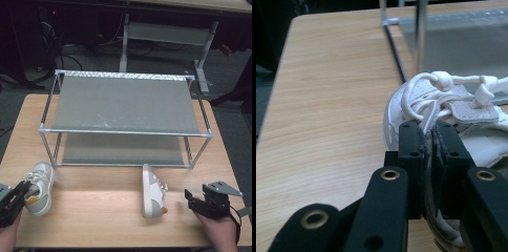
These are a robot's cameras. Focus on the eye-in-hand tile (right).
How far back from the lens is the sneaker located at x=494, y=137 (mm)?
It's roughly 132 millimeters from the lens.
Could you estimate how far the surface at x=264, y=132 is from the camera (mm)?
Approximately 273 millimeters.
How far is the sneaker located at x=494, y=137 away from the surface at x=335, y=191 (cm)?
About 15.0 centimeters, straight-line.
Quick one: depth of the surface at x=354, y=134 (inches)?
It's roughly 10.2 inches from the lens.
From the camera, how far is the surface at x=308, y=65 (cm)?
About 35.7 centimeters from the camera.
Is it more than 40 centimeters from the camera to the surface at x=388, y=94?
no
